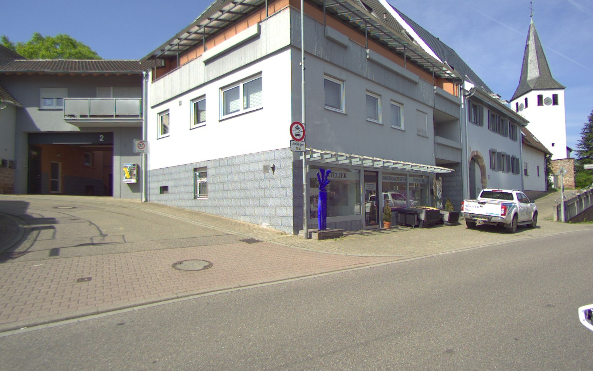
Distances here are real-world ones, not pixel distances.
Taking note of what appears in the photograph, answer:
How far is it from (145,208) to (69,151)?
12.6 metres

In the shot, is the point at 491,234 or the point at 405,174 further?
the point at 405,174

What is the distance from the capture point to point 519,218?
14130 millimetres

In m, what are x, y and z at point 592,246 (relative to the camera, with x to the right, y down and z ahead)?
(8.27, 1.59, 8.56)

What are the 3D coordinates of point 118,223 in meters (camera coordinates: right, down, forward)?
(-5.63, 1.05, 9.50)

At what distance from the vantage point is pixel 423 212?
13.2 m

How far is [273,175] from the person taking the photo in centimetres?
1015

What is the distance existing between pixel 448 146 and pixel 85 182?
82.2 feet

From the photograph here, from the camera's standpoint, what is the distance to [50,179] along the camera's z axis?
19.1 meters

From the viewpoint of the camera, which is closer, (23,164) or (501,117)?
(23,164)

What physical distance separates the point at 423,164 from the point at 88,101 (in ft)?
58.3

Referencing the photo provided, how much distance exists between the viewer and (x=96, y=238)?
7.59 meters

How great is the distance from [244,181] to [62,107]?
12.1 metres

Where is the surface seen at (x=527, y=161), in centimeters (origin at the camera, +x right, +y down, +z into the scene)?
(2289, -254, 3035)

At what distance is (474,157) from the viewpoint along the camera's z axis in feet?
71.3

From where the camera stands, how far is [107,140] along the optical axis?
17.1 meters

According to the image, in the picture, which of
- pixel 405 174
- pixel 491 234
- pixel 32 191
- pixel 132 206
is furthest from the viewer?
pixel 32 191

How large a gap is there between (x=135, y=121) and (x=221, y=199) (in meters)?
8.19

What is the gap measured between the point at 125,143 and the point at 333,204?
1208cm

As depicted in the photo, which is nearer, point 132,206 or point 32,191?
point 132,206

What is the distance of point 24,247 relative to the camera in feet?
21.7

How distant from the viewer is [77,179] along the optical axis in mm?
21575

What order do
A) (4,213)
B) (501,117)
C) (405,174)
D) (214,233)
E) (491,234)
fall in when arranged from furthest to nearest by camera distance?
(501,117), (405,174), (491,234), (4,213), (214,233)
